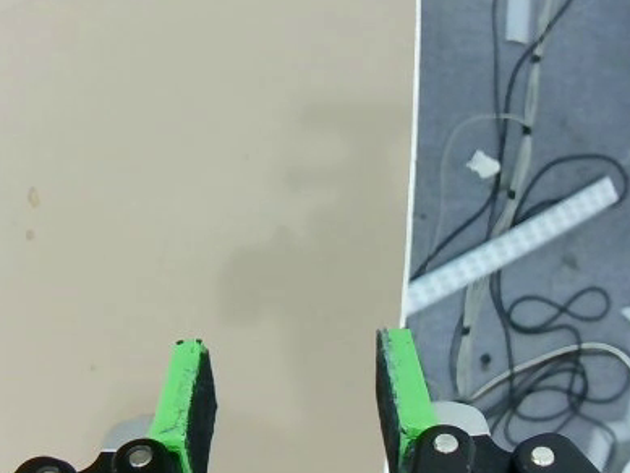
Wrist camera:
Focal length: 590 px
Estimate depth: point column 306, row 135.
About 0.33 meters from the camera.

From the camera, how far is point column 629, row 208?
Somewhere near 1.31 meters.

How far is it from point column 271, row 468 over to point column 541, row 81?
Around 1.17 meters.

